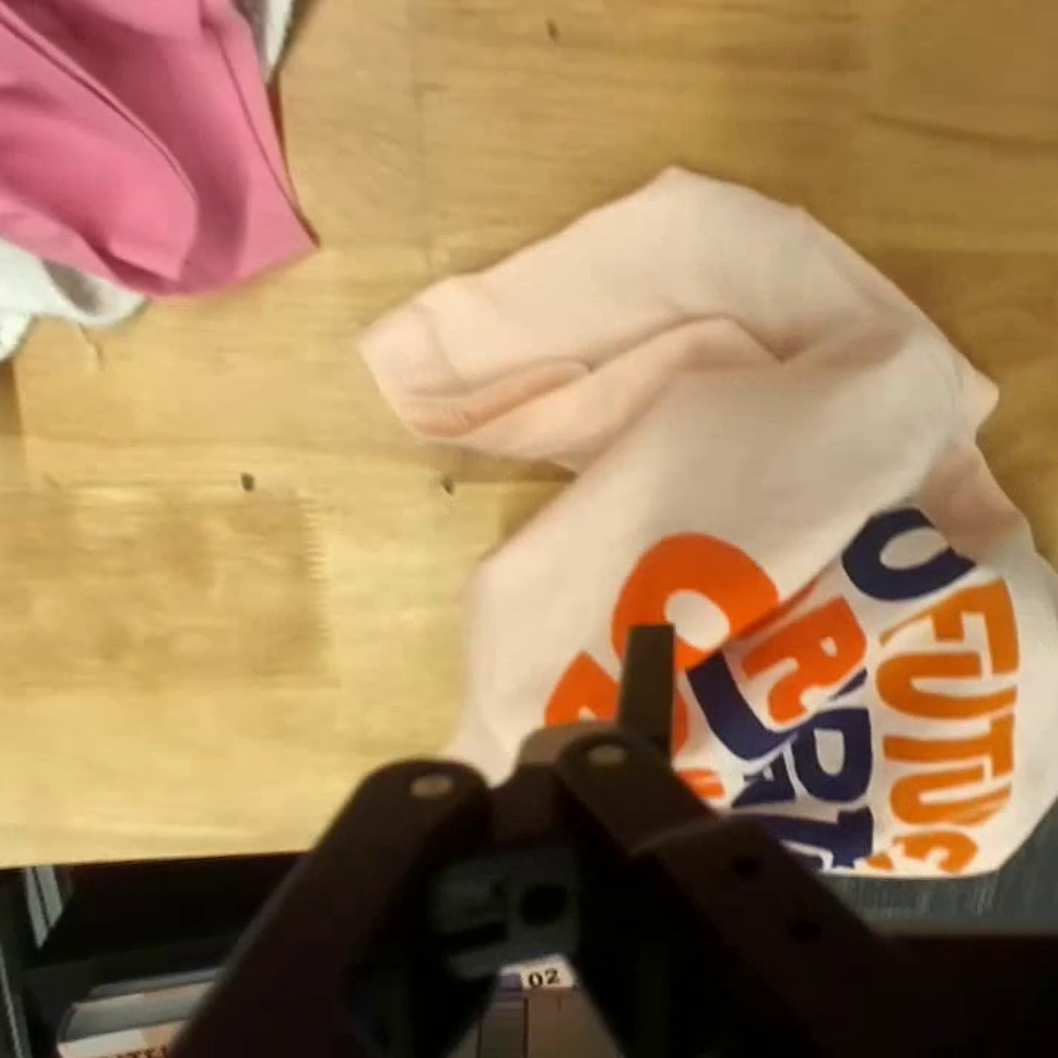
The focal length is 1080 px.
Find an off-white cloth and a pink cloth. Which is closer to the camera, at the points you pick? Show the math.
Off-white cloth: at (688, 354), depth ≈ 33.9 cm
Pink cloth: at (60, 119), depth ≈ 28.1 cm
Compare the depths: 28.1 < 33.9
Answer: pink cloth
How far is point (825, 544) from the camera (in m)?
0.305
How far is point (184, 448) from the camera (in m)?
0.354
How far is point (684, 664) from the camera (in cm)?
30.1
